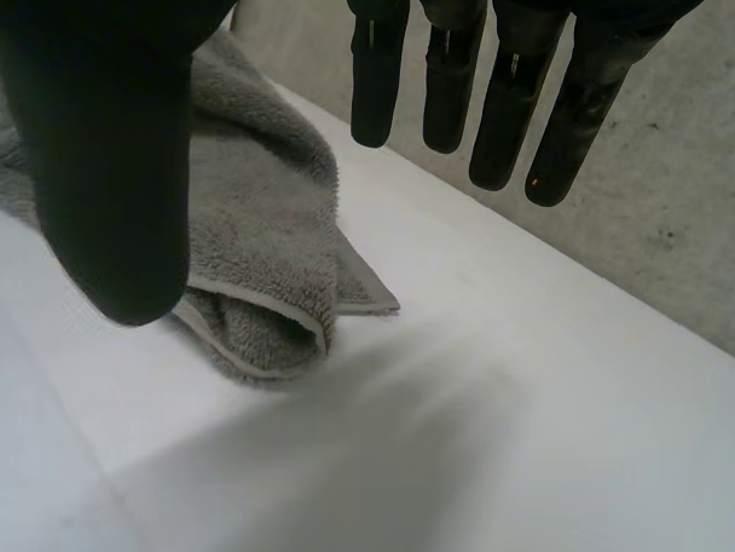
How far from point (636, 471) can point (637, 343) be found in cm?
18.9

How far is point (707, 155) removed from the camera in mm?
479

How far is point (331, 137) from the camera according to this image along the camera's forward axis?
62.6 centimetres

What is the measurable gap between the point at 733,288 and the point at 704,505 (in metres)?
0.33

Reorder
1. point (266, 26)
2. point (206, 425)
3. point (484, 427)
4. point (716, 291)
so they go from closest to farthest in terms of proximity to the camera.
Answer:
point (206, 425)
point (484, 427)
point (716, 291)
point (266, 26)

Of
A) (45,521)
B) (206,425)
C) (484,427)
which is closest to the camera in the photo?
(45,521)

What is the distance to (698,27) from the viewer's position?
46.7 centimetres

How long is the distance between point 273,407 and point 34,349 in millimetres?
91

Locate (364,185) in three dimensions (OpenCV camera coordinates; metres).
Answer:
(-0.003, -0.093, 0.490)

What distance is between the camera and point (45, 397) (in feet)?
0.53

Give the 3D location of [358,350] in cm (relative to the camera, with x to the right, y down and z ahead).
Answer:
(-0.5, 3.8, 24.6)

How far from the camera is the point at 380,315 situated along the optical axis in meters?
0.28

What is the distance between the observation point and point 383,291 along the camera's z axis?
0.30 metres

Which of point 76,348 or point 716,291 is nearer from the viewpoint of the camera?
point 76,348

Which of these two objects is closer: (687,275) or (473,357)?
(473,357)

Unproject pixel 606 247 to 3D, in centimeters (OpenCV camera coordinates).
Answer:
(27.7, -3.3, 55.1)

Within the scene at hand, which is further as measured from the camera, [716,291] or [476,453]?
[716,291]

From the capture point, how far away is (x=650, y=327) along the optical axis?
0.46 meters

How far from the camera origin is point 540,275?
46.5 cm

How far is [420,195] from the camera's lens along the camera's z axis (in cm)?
54.0

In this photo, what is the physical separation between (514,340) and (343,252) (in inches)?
5.07

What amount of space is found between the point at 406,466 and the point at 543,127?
0.49 metres
